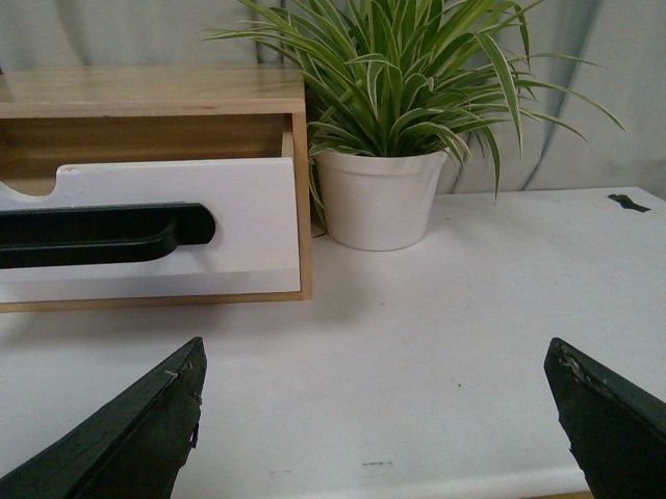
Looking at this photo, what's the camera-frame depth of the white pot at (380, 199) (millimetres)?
488 millimeters.

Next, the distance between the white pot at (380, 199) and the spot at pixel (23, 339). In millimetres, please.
399 millimeters.

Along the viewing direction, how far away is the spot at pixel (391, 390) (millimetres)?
344 millimeters.

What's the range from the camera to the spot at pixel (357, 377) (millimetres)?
357 millimeters.

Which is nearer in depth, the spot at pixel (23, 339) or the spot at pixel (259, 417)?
The spot at pixel (259, 417).

